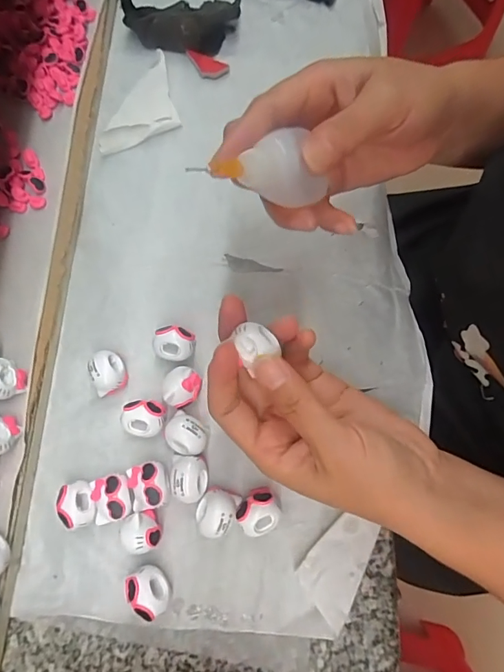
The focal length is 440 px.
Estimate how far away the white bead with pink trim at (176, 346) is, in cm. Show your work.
Edges: (152, 343), (195, 343)
Physical size ≈ 2.7 cm
Size in pixels = 195 - 152 = 43 px
Depth = focal length * physical size / size in pixels = 440 * 2.7 / 43 = 27.6 cm
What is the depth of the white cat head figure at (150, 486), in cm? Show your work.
Edges: (143, 463), (153, 509)
Physical size ≈ 2.7 cm
Size in pixels = sqrt((153 - 143)^2 + (509 - 463)^2) = 47 px
Depth = focal length * physical size / size in pixels = 440 * 2.7 / 47 = 25.3 cm
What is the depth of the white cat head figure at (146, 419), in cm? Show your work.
Edges: (120, 418), (165, 418)
Physical size ≈ 2.7 cm
Size in pixels = 165 - 120 = 45 px
Depth = focal length * physical size / size in pixels = 440 * 2.7 / 45 = 26.4 cm
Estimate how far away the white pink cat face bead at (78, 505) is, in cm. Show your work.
Edges: (75, 481), (75, 528)
Physical size ≈ 2.7 cm
Size in pixels = 528 - 481 = 47 px
Depth = focal length * physical size / size in pixels = 440 * 2.7 / 47 = 25.3 cm
